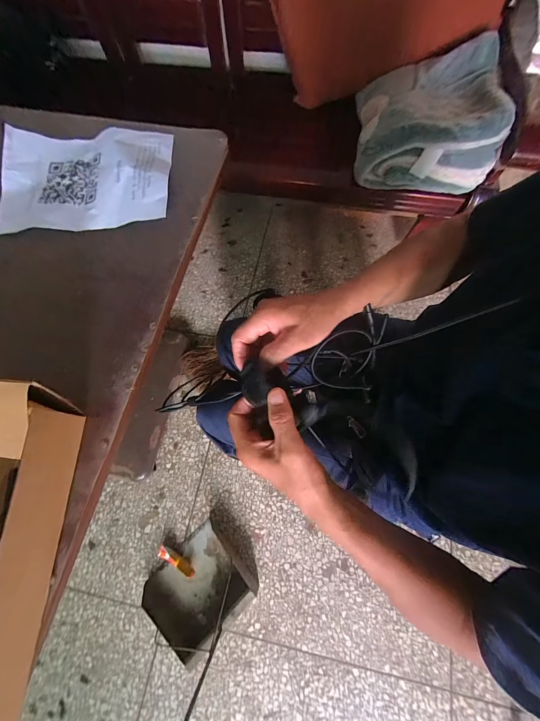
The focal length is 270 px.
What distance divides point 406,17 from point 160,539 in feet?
6.155

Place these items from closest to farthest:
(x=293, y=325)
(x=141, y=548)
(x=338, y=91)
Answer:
(x=293, y=325), (x=141, y=548), (x=338, y=91)

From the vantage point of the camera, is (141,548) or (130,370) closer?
(130,370)

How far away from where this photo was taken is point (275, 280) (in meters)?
1.185

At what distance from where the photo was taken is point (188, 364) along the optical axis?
40.03 inches

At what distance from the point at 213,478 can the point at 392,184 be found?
1126mm

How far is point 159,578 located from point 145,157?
3.641 feet

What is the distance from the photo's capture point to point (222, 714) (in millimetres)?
780

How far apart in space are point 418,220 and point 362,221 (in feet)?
1.070

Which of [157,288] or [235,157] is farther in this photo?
[235,157]

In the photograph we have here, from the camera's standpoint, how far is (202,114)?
1.165 m

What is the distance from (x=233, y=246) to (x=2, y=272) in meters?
0.937

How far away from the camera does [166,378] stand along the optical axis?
0.996 m

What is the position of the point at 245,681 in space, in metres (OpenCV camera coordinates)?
(-0.072, 0.934, 0.796)

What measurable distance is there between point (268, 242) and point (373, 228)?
47.3 cm

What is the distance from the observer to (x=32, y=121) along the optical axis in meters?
0.540

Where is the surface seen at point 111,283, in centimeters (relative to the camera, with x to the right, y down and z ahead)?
(-24.5, -11.8, 42.2)

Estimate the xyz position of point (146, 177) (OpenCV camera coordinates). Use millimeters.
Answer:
(-207, -306, 457)

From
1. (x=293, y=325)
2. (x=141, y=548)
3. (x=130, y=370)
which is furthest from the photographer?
(x=141, y=548)

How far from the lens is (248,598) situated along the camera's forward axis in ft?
2.566

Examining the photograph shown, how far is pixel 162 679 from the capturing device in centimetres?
81.1

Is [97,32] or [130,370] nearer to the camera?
[130,370]

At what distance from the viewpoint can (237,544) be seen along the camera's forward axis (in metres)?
0.890
